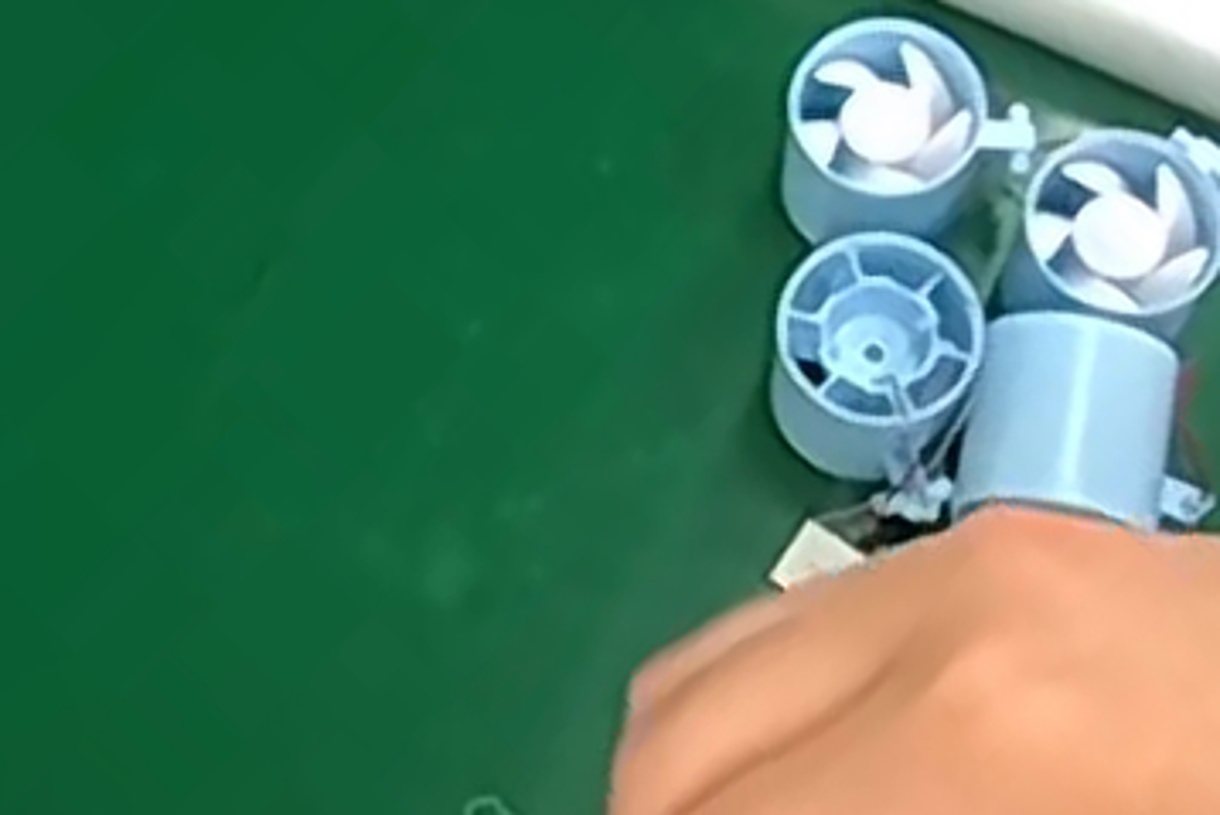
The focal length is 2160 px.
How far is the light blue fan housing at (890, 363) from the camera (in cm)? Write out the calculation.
Endpoints: (876, 232), (876, 491)
Physical span: about 7.1 cm
Span in pixels = 491 - 232 = 259 px
Depth = focal length * physical span / span in pixels = 2160 * 7.1 / 259 = 59.2 cm
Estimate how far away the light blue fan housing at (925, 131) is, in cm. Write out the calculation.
Endpoints: (781, 142), (1041, 142)
Physical span: about 7.5 cm
Span in pixels = 1041 - 781 = 260 px
Depth = focal length * physical span / span in pixels = 2160 * 7.5 / 260 = 62.3 cm
